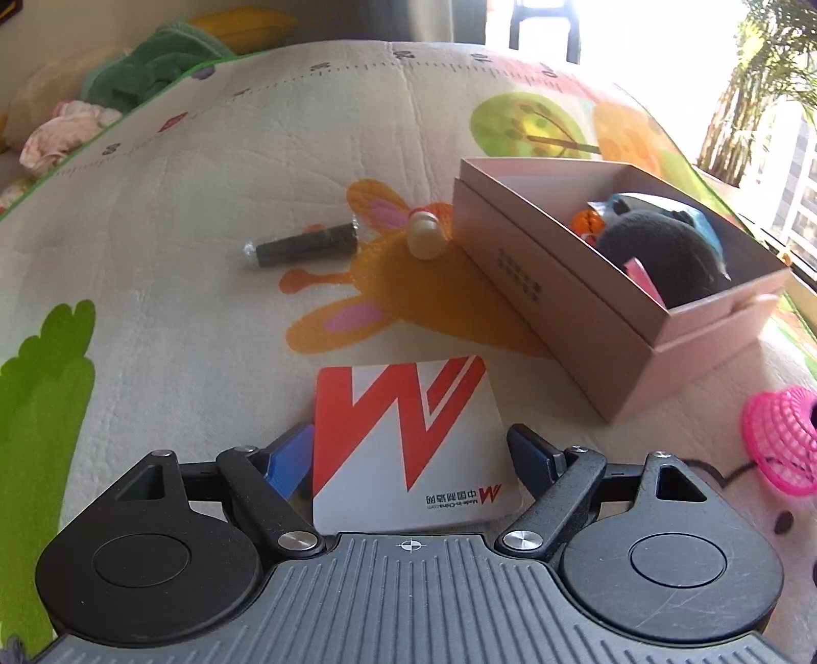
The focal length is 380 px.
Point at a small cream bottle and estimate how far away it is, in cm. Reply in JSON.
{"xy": [424, 236], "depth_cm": 26.8}
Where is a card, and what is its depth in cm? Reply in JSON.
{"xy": [409, 439], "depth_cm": 13.5}
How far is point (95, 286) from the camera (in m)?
0.236
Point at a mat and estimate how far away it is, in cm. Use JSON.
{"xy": [205, 229], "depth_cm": 27.1}
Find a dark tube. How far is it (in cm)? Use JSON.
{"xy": [306, 244], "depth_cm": 26.6}
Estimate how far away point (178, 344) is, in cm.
21.0
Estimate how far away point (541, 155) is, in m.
0.375
